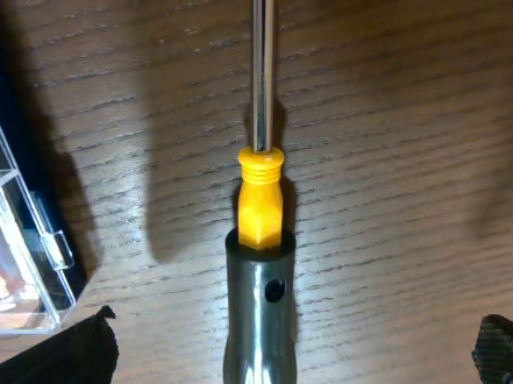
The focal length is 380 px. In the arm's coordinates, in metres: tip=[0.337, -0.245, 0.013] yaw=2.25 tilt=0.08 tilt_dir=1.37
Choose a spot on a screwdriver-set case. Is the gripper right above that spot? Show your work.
Screwdriver-set case: at (5, 277)
Spot straight below the gripper: (289, 320)
Error right in the image ≈ -0.078 m
Error up in the image ≈ 0.009 m
Image right, in the arm's axes = (cos(yaw), sin(yaw)) = (cos(2.25), sin(2.25)) = (-0.628, 0.778)
Image up, in the arm's axes = (-sin(yaw), cos(yaw)) = (-0.778, -0.628)
Move = error right * image right + error up * image up = -0.078 * (-0.628, 0.778) + 0.009 * (-0.778, -0.628) = (0.042, -0.066) m
Goal = tip + move = (0.337, -0.245) + (0.042, -0.066) = (0.379, -0.311) m
Distance to move = sqrt(0.042^2 + (-0.066)^2) = 0.078 m
Lined up (within 0.02 m)? 0.078 >= 0.02, so no
